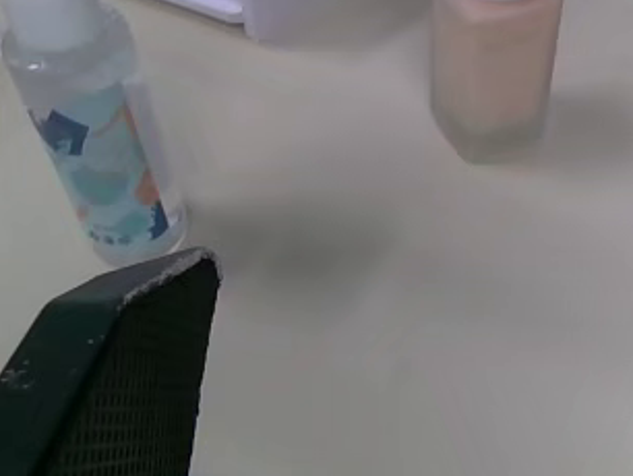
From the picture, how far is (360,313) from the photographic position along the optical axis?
9.79 inches

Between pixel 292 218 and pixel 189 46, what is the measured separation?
104 mm

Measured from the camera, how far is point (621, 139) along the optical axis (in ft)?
0.917

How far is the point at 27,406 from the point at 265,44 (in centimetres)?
27.9

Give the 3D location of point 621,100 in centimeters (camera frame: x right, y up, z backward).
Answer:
(11.4, 5.2, -29.2)

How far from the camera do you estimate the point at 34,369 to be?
0.070 metres

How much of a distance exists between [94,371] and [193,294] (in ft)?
0.093

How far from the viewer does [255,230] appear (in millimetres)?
275

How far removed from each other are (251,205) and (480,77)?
0.089m

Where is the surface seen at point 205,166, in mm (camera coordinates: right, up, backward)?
(-39, 26, -295)

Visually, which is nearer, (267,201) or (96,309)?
(96,309)

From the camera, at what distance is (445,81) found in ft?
0.880

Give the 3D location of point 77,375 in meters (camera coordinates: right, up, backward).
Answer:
(-0.019, -0.011, -0.069)

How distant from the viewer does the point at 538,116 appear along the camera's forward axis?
27.1 centimetres

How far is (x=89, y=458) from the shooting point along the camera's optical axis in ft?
0.223

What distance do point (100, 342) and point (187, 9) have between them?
0.301 metres

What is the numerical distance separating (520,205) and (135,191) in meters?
0.123

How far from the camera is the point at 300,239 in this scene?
0.884 ft

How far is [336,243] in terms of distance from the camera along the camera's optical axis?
267 millimetres
